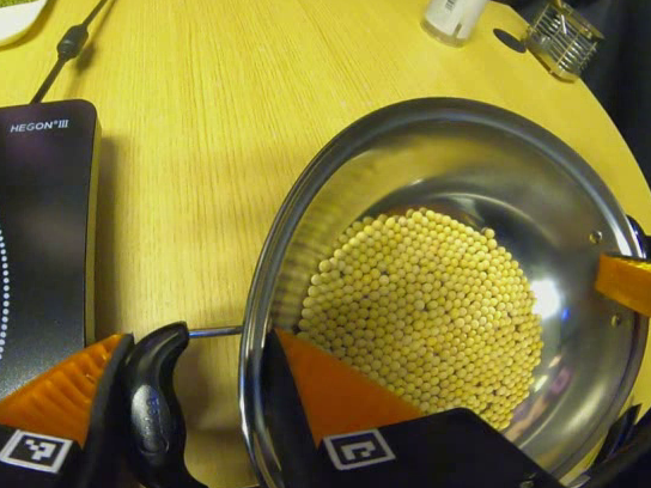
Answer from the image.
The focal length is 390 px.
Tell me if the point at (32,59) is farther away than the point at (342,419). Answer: Yes.
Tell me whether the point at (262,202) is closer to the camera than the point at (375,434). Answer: No.
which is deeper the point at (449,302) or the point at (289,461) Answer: The point at (449,302).
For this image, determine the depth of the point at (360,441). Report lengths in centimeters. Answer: Roughly 8 centimetres.
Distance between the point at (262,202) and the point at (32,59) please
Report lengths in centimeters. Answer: Roughly 24 centimetres.
